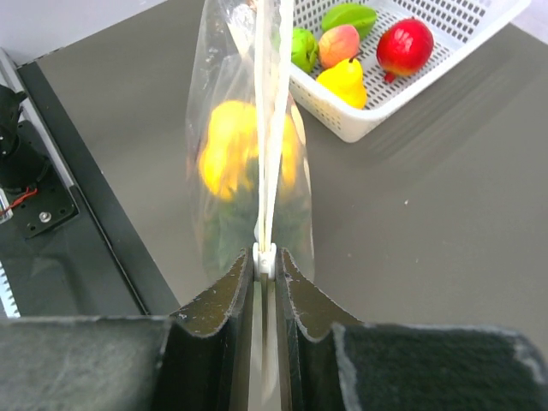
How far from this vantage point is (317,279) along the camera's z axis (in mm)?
394

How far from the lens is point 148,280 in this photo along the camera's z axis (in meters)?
0.40

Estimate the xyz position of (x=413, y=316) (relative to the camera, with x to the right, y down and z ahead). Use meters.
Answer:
(0.155, 0.120, 0.371)

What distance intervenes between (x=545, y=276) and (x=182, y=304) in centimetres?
42.2

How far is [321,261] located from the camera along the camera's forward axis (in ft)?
1.32

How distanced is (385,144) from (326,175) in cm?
10.1

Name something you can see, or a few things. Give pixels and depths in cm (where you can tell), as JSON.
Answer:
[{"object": "basket", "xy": [445, 50]}, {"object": "white zip slider", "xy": [266, 260], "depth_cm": 13.7}, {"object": "pepper", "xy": [229, 150], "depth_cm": 23.6}, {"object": "zip strip", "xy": [268, 128]}]

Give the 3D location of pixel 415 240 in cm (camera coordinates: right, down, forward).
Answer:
(17.4, 3.9, 41.1)

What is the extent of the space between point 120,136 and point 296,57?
286 mm

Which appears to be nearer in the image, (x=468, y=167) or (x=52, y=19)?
(x=468, y=167)

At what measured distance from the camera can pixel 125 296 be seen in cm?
38.9

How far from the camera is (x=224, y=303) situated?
8.5cm

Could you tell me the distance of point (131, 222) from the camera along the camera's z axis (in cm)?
43.8

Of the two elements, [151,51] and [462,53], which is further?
[151,51]

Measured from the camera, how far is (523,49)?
0.55 meters

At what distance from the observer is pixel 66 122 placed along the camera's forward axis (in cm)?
52.3

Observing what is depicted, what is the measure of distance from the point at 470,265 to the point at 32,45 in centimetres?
81.2
